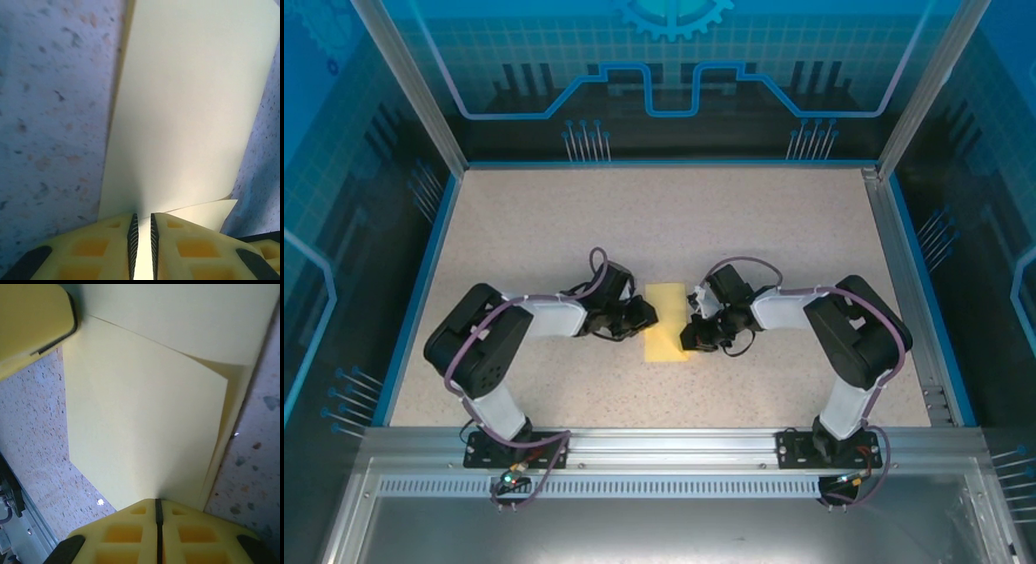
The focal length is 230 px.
What is the forward (approach-axis) distance from the jaw tips to the layered paper at x=144, y=430?

9 mm

How far sideways must you move the gripper to be aligned with the layered paper at x=144, y=430?

left: 6 mm

